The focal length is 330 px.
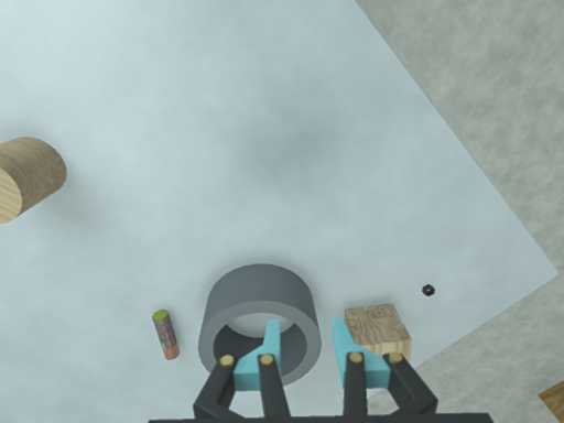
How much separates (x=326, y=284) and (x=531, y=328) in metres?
1.555

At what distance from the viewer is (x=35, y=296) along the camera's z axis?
0.288 metres

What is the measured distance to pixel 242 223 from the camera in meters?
0.268

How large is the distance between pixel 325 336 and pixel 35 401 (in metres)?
0.312

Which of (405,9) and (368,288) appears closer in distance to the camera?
(368,288)

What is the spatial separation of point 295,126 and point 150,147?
0.107 metres

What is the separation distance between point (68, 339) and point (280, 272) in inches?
8.47

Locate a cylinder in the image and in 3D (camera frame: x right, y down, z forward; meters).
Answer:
(28,175), at (-0.157, -0.022, 0.203)

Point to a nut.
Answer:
(429,292)

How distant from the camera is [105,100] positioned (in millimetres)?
223

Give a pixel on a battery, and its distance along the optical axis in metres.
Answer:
[165,334], 0.297 metres

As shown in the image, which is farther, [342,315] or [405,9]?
[405,9]

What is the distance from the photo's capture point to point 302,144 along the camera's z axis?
0.243 m

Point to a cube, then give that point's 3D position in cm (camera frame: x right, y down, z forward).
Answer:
(379,329), at (8.5, 10.3, 28.6)

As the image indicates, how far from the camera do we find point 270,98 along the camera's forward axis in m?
0.228

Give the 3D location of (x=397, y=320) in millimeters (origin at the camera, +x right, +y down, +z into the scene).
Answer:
(103, 97, 294)

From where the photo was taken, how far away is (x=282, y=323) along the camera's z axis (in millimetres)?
317

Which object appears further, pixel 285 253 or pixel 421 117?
pixel 285 253

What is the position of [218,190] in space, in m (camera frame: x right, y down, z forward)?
(-0.049, -0.017, 0.255)

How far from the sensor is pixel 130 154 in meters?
0.239

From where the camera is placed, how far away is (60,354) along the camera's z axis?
0.318 meters
